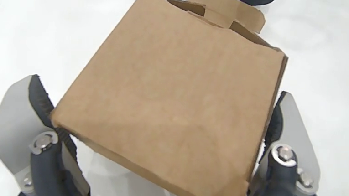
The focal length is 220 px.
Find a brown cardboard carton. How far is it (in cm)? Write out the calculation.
Location: (171, 100)
Edges: (98, 49), (262, 138)
Size in the image = sqrt((262 - 98)^2 + (138 - 49)^2) = 187 px
Actual size: about 8.1 cm
Distance from the camera = focal length * actual size / size in the image = 220 * 8.1 / 187 = 9.5 cm
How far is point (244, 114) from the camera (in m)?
0.092
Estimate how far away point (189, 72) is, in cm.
9.7
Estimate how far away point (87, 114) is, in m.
0.086
